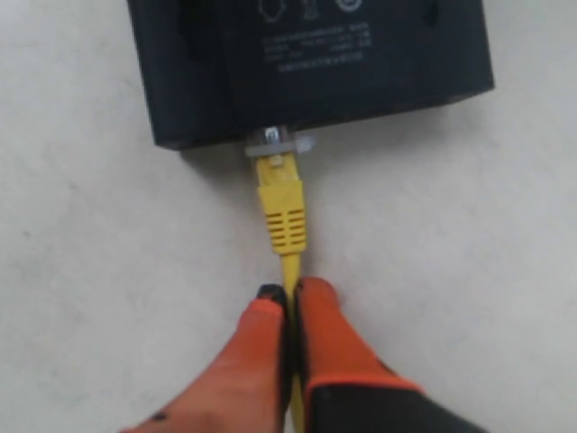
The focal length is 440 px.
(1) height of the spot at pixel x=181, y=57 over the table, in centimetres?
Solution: Its height is 2.4 cm.
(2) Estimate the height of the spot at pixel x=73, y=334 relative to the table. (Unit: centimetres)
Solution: It's 0.0 cm up.
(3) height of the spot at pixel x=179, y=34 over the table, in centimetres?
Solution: It's 2.4 cm up.
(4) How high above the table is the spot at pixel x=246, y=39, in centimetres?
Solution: It's 2.5 cm up.
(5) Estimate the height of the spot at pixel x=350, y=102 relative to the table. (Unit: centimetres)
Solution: It's 2.4 cm up.
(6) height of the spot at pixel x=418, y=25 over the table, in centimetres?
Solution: Its height is 2.5 cm.
